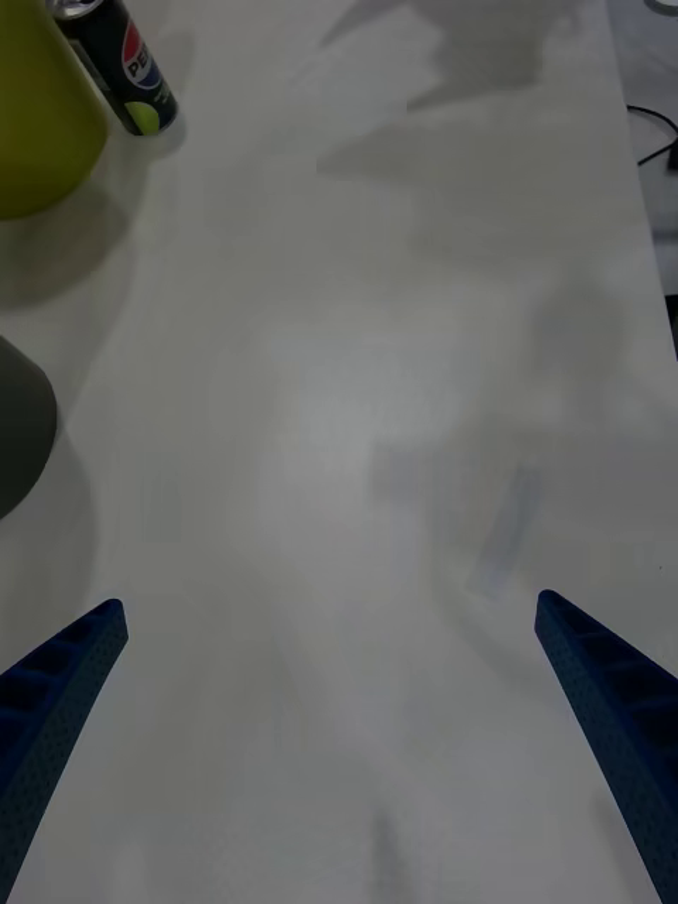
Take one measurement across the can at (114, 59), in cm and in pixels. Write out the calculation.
Real size ≈ 4.9 cm
Edge pixels: (90, 74), (143, 42)
Size in the image = √((143 - 90)² + (74 - 42)²) = 62 px
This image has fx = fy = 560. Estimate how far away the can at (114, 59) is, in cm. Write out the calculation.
Distance = focal length × real size / size in the image = 560 × 4.9 / 62 = 44.3 cm
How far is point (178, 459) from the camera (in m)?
0.390
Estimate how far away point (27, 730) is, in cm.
9.8
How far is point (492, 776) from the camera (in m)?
0.289
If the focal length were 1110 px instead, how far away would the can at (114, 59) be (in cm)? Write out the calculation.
Distance = focal length × real size / size in the image = 1110 × 4.9 / 62 = 87.7 cm
